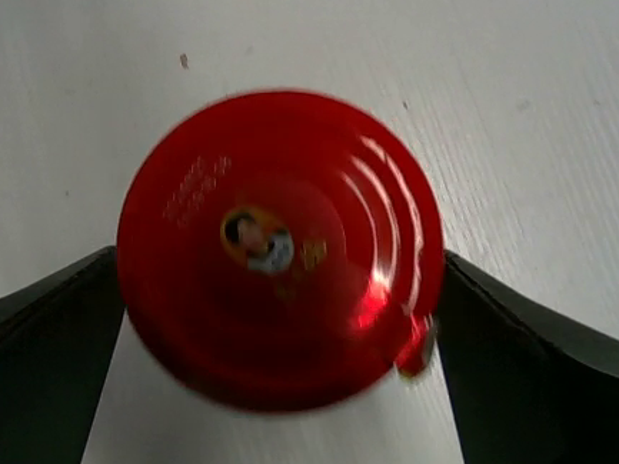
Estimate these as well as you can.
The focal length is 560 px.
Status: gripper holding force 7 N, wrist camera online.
What distance is pixel (246, 383) from the camera at (inches)? Answer in JSON. Answer: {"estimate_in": 4.3}
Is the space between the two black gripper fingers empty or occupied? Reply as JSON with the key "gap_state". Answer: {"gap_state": "occupied"}
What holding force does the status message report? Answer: 7 N
Quick one: depth of pixel (576, 63) (inches)? Answer in JSON. Answer: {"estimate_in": 9.7}
Depth estimate for pixel (399, 260), please. [inches] Answer in JSON. Answer: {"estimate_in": 4.3}
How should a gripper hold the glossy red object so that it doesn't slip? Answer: Firmly and evenly, from opposite sides.
Along the viewing direction, how far away is the red-lidded jar at (279, 249) (inches)? Answer in JSON. Answer: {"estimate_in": 4.3}
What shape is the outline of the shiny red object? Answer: The shiny red object has a round outline.
